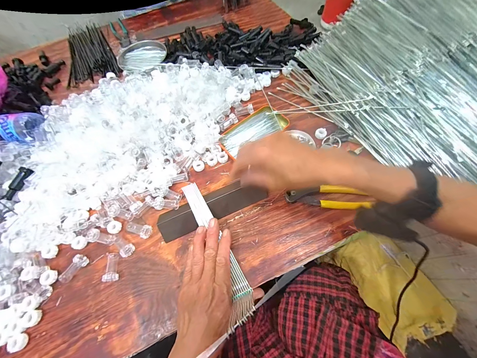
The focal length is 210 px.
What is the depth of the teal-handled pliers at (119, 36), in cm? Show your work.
Opposite edges: (110, 21), (126, 47)
True size across the view ≈ 9.3 cm
Apparent size = √((126 − 110)² + (47 − 21)²) = 31 px
Depth = focal length × true size / apparent size = 210 × 9.3 / 31 = 63.0 cm
